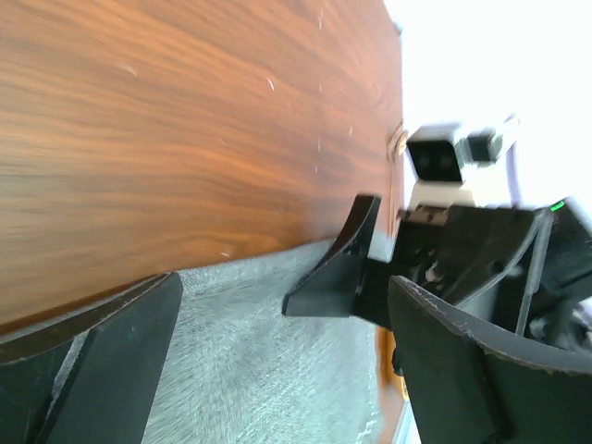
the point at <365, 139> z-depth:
17.2in
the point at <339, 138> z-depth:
13.6in
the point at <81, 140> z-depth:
4.6in
